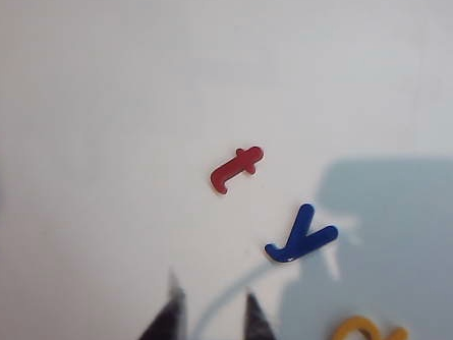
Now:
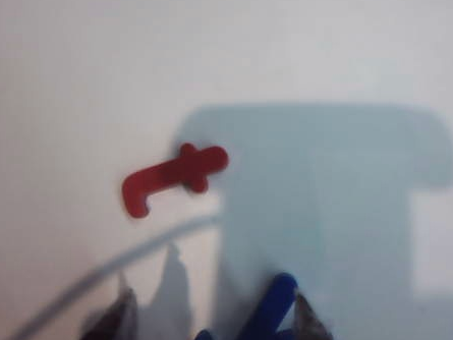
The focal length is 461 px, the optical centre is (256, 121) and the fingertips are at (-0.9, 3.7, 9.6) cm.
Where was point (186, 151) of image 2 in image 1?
[239, 152]
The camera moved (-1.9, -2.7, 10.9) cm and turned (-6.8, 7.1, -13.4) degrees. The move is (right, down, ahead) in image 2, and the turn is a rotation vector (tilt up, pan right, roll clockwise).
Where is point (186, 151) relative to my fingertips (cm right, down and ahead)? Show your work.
Match in image 1: (239, 152)
Lens distortion: small
Corrected for the turn = (239, 152) rotated by (6.8, -7.1, 13.4) degrees = (181, 86)
Parallax in y = 86 - 151 = -65 px
Pixels from centre = 86 - 121 = -35 px
Depth = (focal length * move down - pixels from centre * move ahead) / parallax = (461 * (-2.7) - (-35) * 10.9) / (-65) = (-1244.7 - (-381.5)) / (-65) = -863.2 / (-65) = 13.3 cm
Right of the camera = (x - centre x) * depth / focal length = (186 - 256) * 13.3 / 461 = -2.0 cm
Down from the camera = (y - centre y) * depth / focal length = (151 - 121) * 13.3 / 461 = 0.9 cm
Offset = (right, down, depth) - fingertips = (-2.0, 0.9, 13.3) - (-0.9, 3.7, 9.6) = (-1.1, -2.8, 3.7) cm
Between the fingers? no
